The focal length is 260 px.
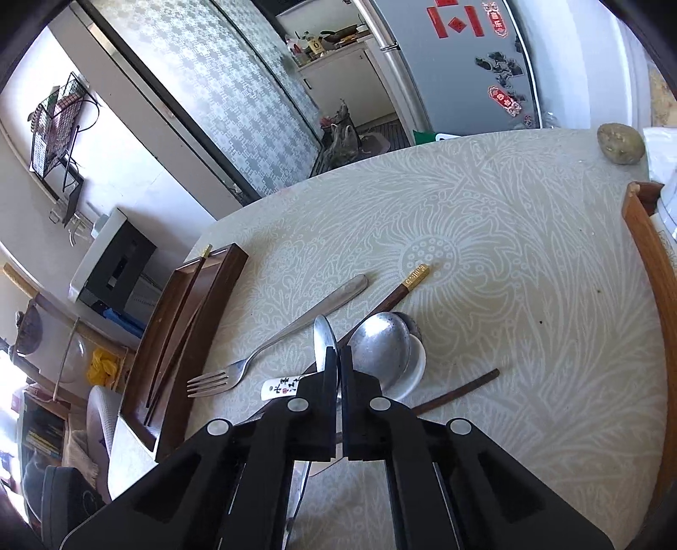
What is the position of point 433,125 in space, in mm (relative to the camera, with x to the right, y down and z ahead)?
(282, -471, 624)

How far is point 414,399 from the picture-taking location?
0.452 feet

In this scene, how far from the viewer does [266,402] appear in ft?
0.61

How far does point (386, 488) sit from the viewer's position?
0.367 feet

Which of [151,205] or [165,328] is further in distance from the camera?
[151,205]

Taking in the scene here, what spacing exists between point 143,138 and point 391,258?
2.523 feet

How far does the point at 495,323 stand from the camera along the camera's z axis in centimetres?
13.7

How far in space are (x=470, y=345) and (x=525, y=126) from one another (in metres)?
0.82

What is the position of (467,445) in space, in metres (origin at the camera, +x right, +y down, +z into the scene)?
(0.037, 0.046, 0.057)

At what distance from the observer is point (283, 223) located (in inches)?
13.06

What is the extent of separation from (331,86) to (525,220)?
2018mm

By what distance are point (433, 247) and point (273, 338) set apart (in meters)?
0.15

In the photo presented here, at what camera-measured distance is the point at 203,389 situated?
0.745 feet

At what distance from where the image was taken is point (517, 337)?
0.409 ft

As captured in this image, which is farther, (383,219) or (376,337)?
(383,219)

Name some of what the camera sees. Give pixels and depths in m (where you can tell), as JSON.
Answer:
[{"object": "dark wooden tray", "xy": [220, 271], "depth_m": 0.290}, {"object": "chopstick", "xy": [180, 308], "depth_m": 0.307}, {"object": "potato", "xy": [621, 143]}]

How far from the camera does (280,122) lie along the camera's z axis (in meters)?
1.24

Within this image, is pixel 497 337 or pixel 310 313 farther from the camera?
pixel 310 313
